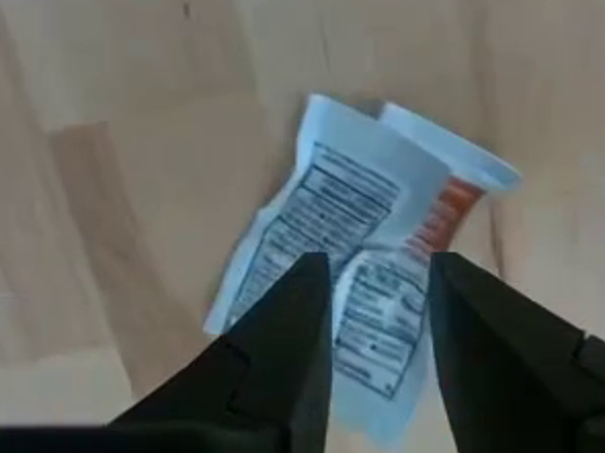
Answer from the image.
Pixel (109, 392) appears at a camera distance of 15.3 centimetres.
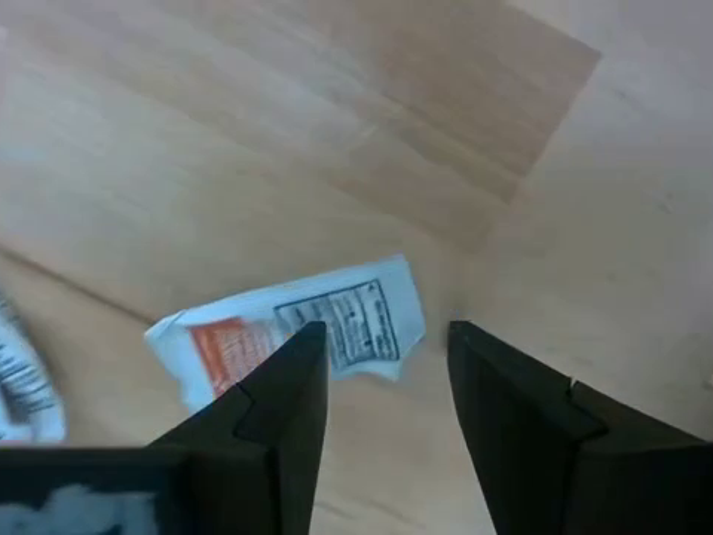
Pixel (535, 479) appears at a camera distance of 7.1 centimetres.
